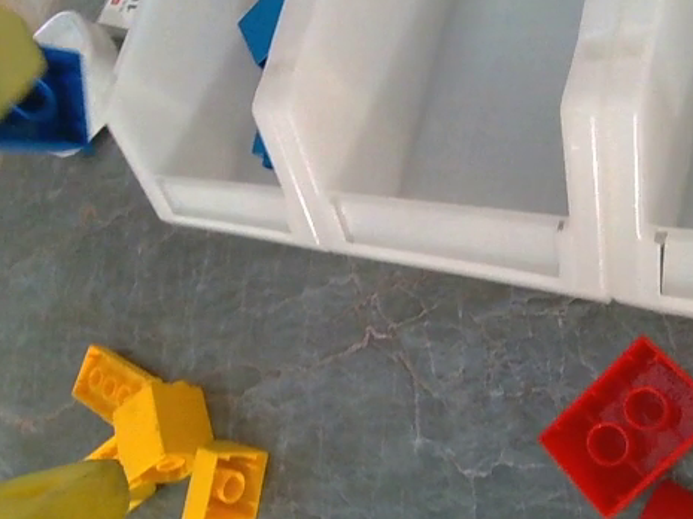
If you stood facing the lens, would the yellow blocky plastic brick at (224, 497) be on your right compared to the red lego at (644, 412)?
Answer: yes
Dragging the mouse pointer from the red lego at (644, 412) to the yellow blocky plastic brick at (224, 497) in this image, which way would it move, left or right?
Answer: left
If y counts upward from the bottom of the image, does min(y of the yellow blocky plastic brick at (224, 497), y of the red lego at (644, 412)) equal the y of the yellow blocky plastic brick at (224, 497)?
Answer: yes
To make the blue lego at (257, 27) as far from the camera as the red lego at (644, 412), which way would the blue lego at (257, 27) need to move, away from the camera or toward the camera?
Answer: toward the camera
